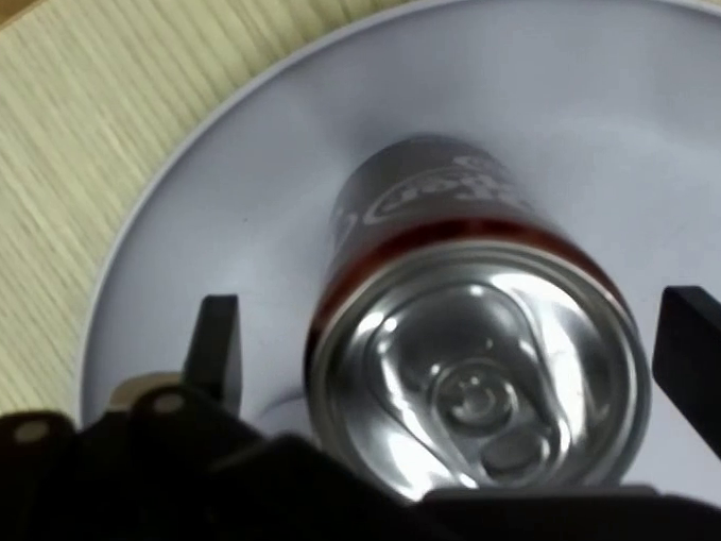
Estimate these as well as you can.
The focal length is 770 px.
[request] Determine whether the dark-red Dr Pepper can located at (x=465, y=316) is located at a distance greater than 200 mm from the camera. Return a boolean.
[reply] False
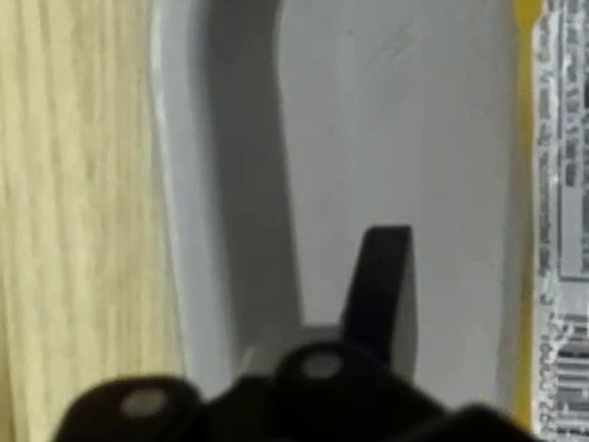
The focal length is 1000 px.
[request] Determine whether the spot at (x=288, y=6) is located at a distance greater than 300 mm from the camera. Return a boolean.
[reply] False
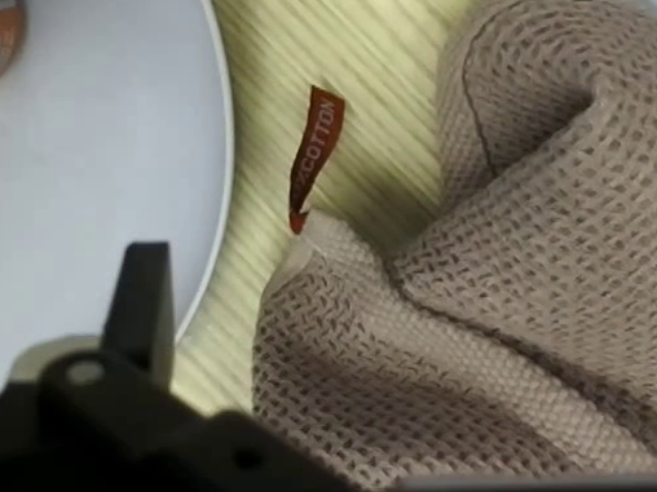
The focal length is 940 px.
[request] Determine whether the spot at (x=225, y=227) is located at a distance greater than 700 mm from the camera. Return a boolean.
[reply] False
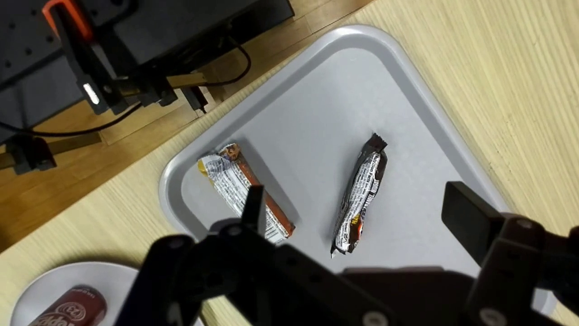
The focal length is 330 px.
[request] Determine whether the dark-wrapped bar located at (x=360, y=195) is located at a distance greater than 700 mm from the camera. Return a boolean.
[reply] False
